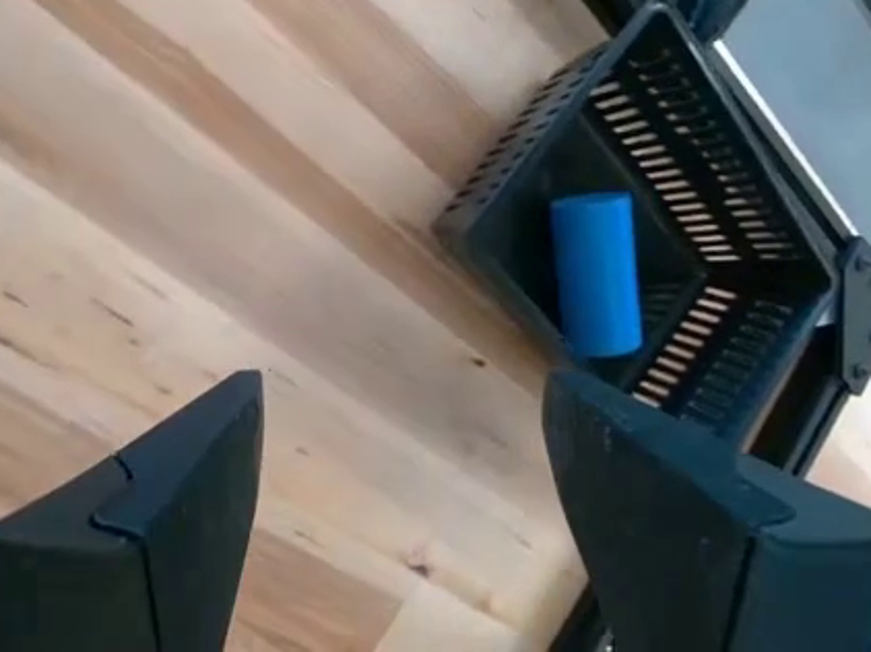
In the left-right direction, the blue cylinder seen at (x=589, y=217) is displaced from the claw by 8.4 cm to the right.
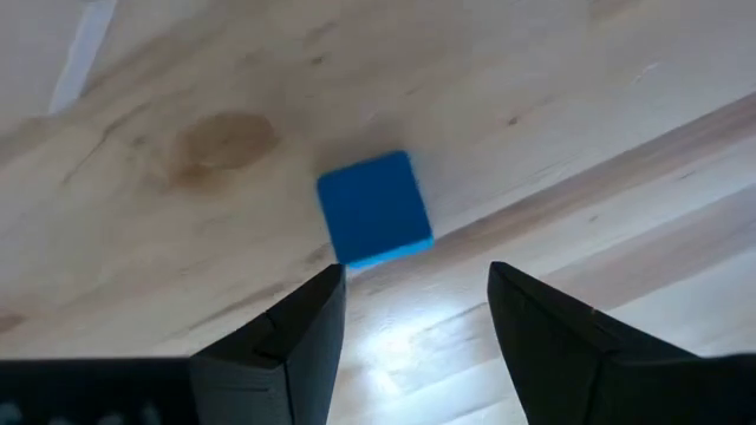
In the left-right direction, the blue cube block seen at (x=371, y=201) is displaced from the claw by 1.5 cm to the left.
